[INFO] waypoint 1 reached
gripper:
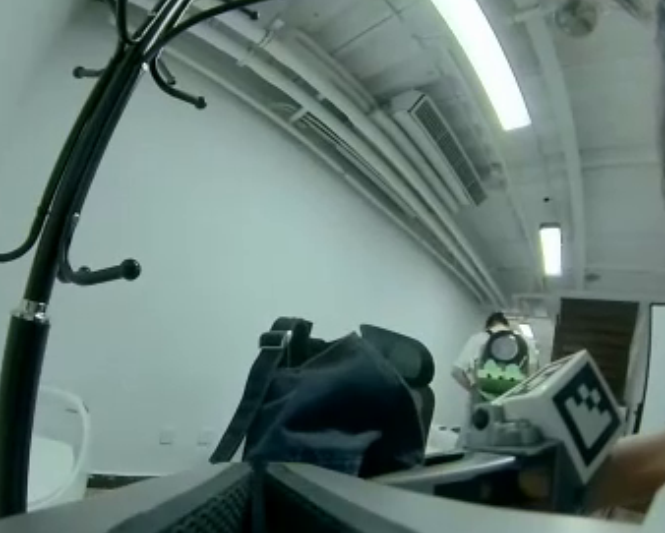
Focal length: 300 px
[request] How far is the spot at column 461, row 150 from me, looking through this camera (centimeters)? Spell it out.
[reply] Two hundred forty-seven centimetres.
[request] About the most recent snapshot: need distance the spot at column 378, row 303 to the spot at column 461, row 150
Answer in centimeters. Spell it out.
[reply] One hundred fifty-two centimetres.
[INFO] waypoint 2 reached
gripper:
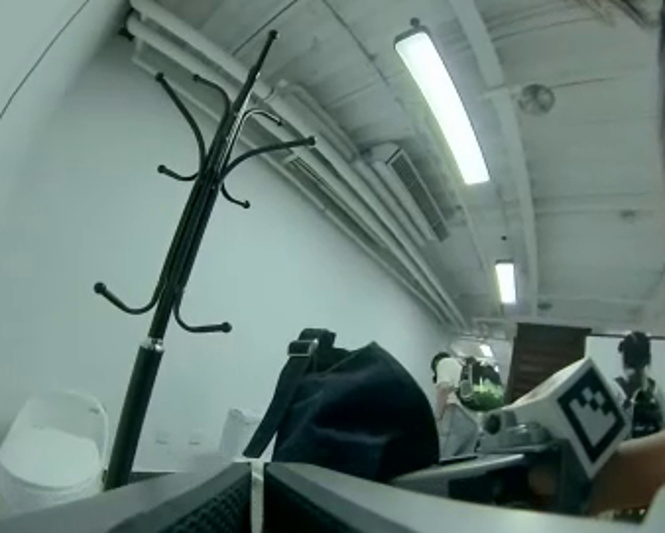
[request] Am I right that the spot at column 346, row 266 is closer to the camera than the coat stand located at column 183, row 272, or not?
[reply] No.
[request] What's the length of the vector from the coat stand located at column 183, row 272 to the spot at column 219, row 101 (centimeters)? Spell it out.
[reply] One hundred ninety-nine centimetres.
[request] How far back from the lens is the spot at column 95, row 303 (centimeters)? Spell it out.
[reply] One hundred twenty-eight centimetres.
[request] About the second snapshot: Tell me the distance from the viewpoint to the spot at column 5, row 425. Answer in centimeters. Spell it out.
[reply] Seventy-seven centimetres.
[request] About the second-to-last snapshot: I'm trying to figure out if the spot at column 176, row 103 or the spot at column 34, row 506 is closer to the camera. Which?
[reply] The spot at column 34, row 506.
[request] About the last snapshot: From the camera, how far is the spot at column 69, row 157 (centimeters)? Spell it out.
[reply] One hundred twenty-three centimetres.
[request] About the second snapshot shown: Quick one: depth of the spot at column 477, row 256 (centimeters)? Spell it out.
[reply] Three hundred ninety-one centimetres.
